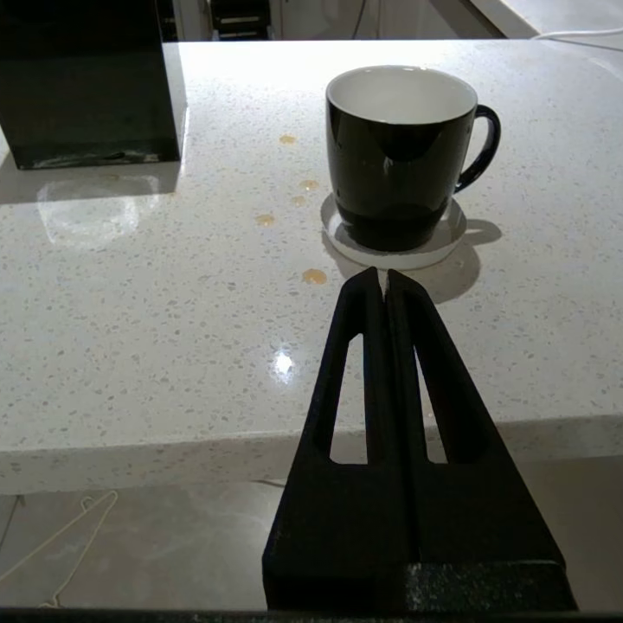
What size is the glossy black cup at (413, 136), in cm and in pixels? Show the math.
True span ≈ 12.3 cm
Endpoints: (413, 67), (413, 247)
Span in the image = 247 − 67 = 180 px
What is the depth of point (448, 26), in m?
1.202
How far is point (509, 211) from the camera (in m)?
0.432
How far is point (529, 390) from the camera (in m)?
0.301
